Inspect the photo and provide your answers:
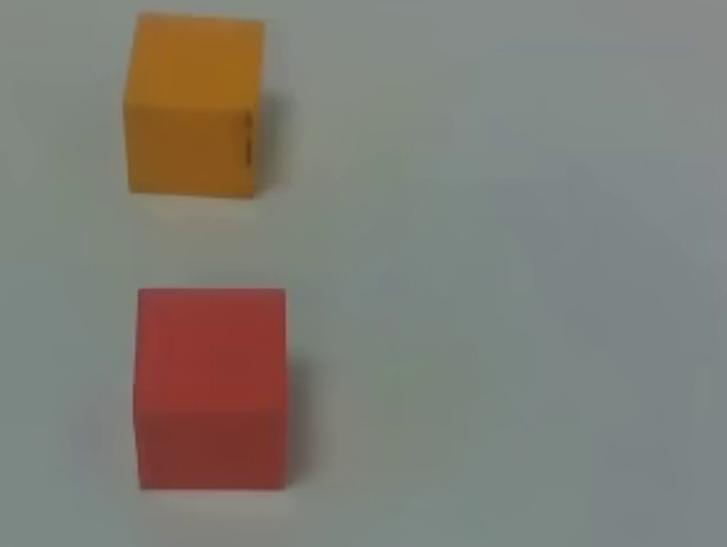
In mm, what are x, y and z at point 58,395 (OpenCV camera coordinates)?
(-87, 34, 430)

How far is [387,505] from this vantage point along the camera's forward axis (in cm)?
41.5

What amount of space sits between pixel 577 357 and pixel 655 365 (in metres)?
0.022

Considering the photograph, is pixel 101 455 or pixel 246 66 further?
pixel 246 66

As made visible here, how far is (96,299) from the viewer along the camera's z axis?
1.494 feet

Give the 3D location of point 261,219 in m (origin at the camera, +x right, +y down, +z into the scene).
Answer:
(-0.032, -0.017, 0.484)

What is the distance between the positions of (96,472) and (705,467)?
0.169m

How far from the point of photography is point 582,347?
0.460 metres

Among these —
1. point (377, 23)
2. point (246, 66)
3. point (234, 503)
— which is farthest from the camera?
point (377, 23)

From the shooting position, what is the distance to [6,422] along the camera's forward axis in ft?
1.384

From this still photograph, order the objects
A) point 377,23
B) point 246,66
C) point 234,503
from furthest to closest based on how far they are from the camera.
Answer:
1. point 377,23
2. point 246,66
3. point 234,503

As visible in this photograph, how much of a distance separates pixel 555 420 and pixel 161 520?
0.117 metres

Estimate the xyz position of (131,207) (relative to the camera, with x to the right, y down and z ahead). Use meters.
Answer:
(-0.073, -0.021, 0.482)

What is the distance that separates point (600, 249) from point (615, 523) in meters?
0.101

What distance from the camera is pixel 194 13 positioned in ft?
1.800

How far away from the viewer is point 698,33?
0.562m

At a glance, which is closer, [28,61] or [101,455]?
[101,455]

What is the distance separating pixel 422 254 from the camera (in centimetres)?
48.0

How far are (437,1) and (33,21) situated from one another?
0.144 meters

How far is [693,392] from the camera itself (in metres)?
0.452

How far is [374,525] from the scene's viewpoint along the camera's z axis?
411 millimetres

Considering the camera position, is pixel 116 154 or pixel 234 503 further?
pixel 116 154

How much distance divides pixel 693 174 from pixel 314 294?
5.33 inches
